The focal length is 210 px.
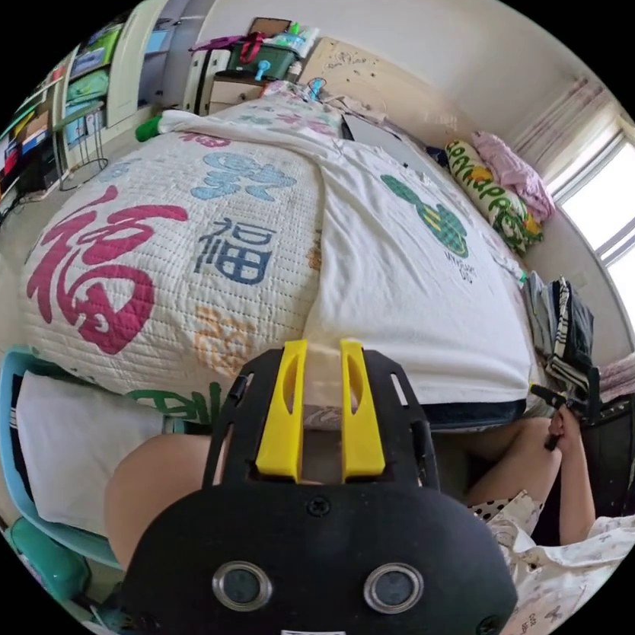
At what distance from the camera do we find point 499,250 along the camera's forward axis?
88.9cm

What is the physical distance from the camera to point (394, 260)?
13.17 inches

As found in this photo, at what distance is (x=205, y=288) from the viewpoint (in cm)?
20.7

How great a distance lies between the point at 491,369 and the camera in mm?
324

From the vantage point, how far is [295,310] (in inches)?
9.25

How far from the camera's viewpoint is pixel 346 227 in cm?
33.2

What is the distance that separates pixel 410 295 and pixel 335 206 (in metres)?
0.202

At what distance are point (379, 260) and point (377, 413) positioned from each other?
28.5cm

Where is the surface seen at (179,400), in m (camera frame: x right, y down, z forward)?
(-0.194, 0.111, 0.247)

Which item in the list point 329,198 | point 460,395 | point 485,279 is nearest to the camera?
point 460,395

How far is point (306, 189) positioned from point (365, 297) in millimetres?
256

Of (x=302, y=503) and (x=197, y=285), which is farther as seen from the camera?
(x=197, y=285)

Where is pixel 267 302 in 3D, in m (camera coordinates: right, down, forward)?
(-0.053, -0.016, 0.226)

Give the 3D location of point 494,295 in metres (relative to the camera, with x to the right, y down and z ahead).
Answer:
(0.488, -0.072, 0.471)

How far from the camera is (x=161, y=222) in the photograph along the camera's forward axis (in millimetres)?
212

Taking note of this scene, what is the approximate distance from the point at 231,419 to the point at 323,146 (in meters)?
0.656

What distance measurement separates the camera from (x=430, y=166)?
1222 millimetres

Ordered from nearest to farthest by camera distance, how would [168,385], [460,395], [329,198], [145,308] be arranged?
[145,308] < [168,385] < [460,395] < [329,198]

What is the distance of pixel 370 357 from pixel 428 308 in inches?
10.10

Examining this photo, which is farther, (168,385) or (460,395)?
(460,395)

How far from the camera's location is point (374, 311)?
0.265 metres

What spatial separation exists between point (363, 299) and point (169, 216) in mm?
275

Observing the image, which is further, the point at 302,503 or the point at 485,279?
the point at 485,279
